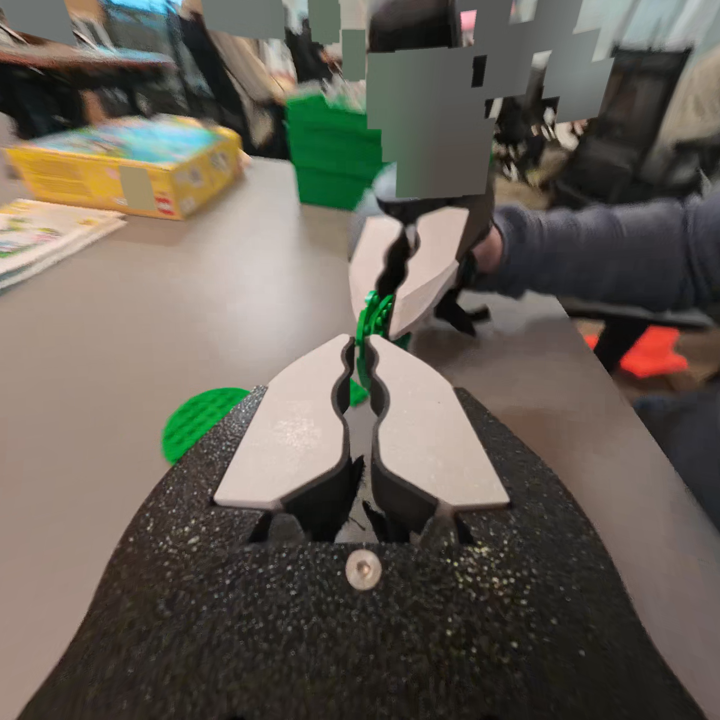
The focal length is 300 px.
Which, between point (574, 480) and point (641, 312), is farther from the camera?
point (641, 312)

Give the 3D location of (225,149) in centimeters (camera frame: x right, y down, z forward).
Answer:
(-22.5, -35.3, 50.7)

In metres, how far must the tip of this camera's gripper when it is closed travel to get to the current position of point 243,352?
0.14

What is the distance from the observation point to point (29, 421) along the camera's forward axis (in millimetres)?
185

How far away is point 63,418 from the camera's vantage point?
0.19 metres

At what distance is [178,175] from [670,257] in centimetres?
55.1

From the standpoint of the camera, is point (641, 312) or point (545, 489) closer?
point (545, 489)

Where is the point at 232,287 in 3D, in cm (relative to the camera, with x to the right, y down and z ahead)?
(-13.1, -7.5, 30.9)

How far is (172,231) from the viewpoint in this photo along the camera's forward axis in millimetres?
382

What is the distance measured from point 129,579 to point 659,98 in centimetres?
244.1

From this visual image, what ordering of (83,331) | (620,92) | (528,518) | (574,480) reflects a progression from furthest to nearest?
(620,92)
(83,331)
(574,480)
(528,518)

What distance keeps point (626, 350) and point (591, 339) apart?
122.8 cm

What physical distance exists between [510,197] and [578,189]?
57.00 inches

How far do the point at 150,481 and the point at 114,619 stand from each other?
0.15 meters

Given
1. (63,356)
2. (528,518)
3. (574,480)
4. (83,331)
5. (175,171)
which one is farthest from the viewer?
(175,171)

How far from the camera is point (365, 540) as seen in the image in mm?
158

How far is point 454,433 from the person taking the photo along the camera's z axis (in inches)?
3.12

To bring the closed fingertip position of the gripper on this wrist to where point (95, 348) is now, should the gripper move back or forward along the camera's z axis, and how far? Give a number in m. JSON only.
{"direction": "forward", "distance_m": 0.089}

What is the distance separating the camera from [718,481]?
0.608 ft

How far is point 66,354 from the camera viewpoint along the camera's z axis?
225 millimetres

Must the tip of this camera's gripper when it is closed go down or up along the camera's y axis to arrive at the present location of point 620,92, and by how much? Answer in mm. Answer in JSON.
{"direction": "up", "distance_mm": 1465}

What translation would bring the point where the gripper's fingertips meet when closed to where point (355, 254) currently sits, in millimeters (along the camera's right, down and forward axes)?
(-3, -58, 48)

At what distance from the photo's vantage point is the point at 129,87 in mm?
2024

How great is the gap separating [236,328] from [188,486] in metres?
0.22

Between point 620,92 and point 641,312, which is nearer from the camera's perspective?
point 641,312

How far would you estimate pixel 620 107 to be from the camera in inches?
66.30

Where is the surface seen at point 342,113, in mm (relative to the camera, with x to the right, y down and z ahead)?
(-22, -325, 398)
